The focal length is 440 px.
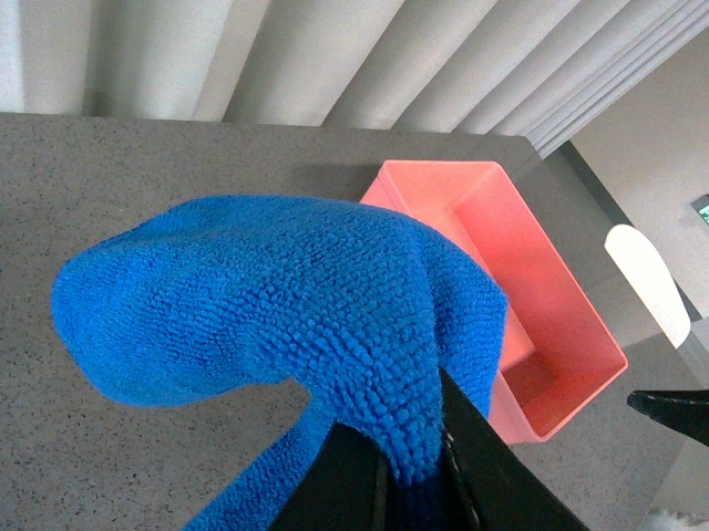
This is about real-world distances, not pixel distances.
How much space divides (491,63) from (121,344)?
716 millimetres

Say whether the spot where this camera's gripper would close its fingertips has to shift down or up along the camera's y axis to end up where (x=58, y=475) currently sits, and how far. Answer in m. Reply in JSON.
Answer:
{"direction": "down", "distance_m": 0.114}

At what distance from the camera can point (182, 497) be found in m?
0.323

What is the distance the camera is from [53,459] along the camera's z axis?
29.6 centimetres

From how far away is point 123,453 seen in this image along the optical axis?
0.318 metres

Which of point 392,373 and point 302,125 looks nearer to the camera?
point 392,373

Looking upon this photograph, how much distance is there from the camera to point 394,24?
0.554 meters

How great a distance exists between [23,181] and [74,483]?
0.256 metres

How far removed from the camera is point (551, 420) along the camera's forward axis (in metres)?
0.454

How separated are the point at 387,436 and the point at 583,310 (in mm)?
590

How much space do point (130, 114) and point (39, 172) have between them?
139 millimetres

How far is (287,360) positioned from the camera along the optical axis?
0.080 metres

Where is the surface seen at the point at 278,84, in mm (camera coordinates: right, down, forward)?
(-96, -238, 556)

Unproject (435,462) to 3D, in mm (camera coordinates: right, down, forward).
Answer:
(13, 30, 69)

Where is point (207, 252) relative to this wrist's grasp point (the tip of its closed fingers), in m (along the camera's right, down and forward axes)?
(-0.046, -0.026, 0.010)

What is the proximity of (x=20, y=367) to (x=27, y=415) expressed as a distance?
35 mm

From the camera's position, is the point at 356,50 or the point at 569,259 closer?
the point at 356,50

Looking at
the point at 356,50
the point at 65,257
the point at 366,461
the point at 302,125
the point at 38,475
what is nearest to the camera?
the point at 366,461

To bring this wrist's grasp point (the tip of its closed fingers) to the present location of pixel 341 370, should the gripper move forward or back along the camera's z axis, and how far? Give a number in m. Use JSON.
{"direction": "back", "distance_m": 0.029}

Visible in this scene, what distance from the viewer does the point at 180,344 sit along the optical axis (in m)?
0.107

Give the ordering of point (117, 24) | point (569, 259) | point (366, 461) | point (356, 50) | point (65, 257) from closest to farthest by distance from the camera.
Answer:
1. point (366, 461)
2. point (65, 257)
3. point (117, 24)
4. point (356, 50)
5. point (569, 259)

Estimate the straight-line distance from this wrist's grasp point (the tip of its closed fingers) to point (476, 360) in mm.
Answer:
23

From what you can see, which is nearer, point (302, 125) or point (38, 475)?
point (38, 475)

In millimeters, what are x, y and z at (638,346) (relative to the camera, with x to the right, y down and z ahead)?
(526, 138, 812)

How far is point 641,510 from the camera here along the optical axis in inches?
22.88

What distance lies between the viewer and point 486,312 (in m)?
0.118

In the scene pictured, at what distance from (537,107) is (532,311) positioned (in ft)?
1.669
